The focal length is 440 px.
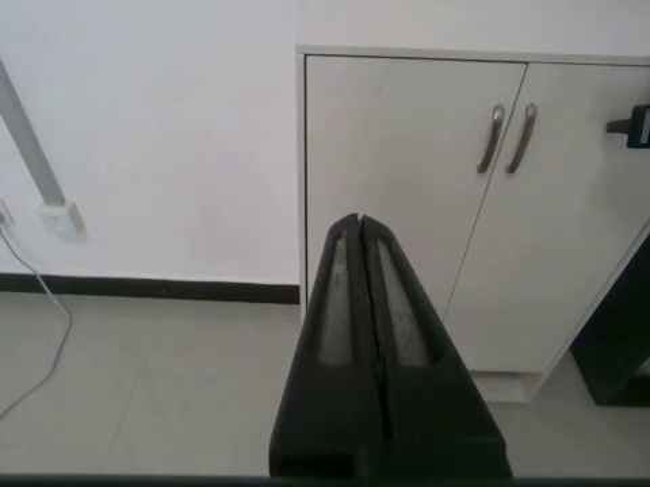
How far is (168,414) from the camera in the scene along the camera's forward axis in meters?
0.83

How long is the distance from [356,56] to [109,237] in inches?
27.72

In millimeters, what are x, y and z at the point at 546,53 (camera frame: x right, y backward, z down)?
(207, -417, -178)

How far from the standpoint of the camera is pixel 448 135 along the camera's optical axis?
18.64 inches

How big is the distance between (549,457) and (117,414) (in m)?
0.81

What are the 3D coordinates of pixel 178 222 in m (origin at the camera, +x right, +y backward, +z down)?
(-0.293, -0.880, -0.042)

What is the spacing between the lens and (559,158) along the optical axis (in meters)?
0.49

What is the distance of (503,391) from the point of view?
88.7 cm

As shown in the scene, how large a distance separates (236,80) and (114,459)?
679 millimetres

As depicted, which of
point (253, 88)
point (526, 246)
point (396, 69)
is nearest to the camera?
point (396, 69)

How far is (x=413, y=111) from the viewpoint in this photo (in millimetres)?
453

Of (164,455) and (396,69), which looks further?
(164,455)

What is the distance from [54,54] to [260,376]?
66.2 centimetres

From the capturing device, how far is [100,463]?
0.76 m

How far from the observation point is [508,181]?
0.51 m

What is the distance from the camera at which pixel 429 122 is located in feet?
1.51

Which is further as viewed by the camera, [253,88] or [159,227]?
[159,227]

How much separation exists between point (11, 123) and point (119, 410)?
0.54 m

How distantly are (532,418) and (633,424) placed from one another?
7.78 inches

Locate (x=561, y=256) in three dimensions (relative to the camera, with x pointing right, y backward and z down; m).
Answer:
(0.314, -0.590, 0.017)

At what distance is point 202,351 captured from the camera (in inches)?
36.71

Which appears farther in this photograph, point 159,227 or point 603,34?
point 159,227

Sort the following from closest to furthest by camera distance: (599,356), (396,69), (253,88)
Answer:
(396,69), (253,88), (599,356)
